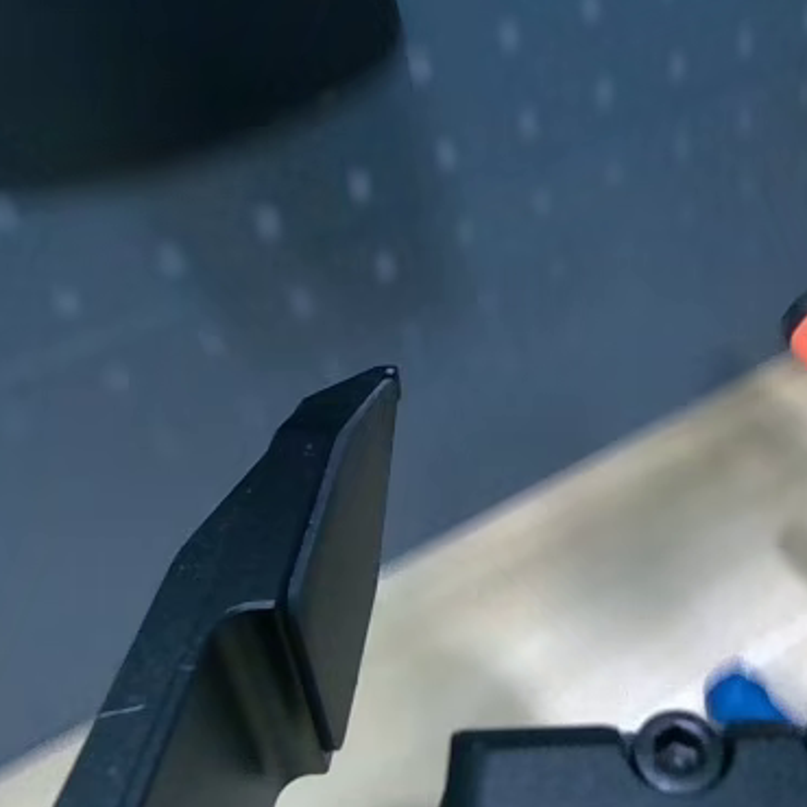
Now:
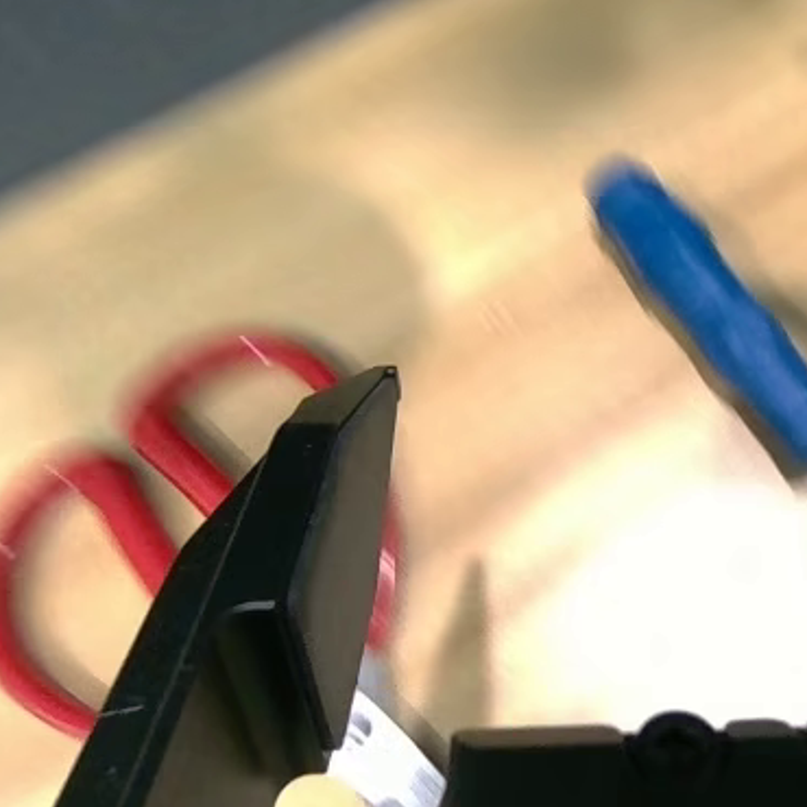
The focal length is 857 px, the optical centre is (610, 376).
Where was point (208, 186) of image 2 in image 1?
[371, 658]
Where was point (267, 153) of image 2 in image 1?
[421, 631]
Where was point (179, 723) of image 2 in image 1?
on the gripper
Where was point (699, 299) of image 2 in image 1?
out of view
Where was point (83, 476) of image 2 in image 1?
out of view
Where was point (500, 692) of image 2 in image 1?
out of view
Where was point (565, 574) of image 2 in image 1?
out of view
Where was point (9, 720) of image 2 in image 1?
out of view
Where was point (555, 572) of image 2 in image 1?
out of view
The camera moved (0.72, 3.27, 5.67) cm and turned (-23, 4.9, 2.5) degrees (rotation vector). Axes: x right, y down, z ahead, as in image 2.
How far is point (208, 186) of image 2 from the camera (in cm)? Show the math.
Match in image 1: (371, 658)
Lens distortion: small
Without the rotation = (371, 658) rotated by (23, -4.9, -2.5) degrees = (308, 318)
Parallax in y = 318 - 186 = 132 px
Pixels from centre = 318 - 376 = -58 px
Depth = (focal length * move down - pixels from centre * move ahead) / parallax = (857 * 3.27 - (-58) * 5.67) / 132 = (2802.39 - (-328.86)) / 132 = 3131.25 / 132 = 23.7 cm
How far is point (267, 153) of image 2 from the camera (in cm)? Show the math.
Match in image 1: (421, 631)
Lens distortion: small
Without the rotation = (421, 631) rotated by (23, -4.9, -2.5) degrees = (354, 290)
Parallax in y = 290 - 153 = 137 px
Pixels from centre = 290 - 376 = -86 px
Depth = (focal length * move down - pixels from centre * move ahead) / parallax = (857 * 3.27 - (-86) * 5.67) / 137 = (2802.39 - (-487.62)) / 137 = 3290.01 / 137 = 24.0 cm
